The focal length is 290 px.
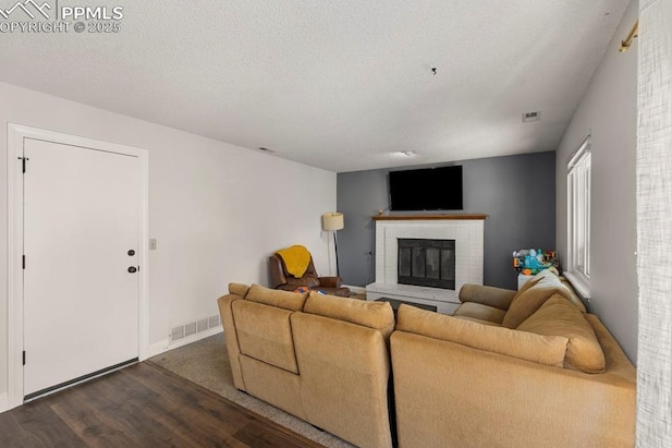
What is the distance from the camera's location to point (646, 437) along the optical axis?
732 mm

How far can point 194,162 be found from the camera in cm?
355

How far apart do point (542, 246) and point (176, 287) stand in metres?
5.01

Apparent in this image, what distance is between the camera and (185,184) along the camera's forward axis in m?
3.46

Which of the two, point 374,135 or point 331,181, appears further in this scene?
point 331,181

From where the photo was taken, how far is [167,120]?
10.1 feet

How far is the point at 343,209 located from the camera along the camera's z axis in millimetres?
6121

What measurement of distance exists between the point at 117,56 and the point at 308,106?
1403 mm

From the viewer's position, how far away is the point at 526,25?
1587 mm

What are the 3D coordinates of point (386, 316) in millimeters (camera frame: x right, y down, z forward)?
(294, 546, 1727)

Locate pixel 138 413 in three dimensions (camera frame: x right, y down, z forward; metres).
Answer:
(-1.47, 1.41, 2.17)

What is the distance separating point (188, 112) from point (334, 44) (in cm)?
179

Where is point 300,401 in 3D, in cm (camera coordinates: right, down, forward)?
(-25, 122, 201)

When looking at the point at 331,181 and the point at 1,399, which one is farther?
the point at 331,181

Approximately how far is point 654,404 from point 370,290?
4.58 meters

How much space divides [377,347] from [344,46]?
1.76 meters

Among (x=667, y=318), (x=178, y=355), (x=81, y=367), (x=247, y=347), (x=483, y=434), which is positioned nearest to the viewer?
(x=667, y=318)

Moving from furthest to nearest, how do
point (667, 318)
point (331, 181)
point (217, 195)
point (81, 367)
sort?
point (331, 181), point (217, 195), point (81, 367), point (667, 318)

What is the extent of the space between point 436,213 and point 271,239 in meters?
2.86

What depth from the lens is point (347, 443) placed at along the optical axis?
189cm

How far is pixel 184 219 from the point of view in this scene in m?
3.45

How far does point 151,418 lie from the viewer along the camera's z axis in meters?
2.12

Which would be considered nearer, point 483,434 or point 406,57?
point 483,434
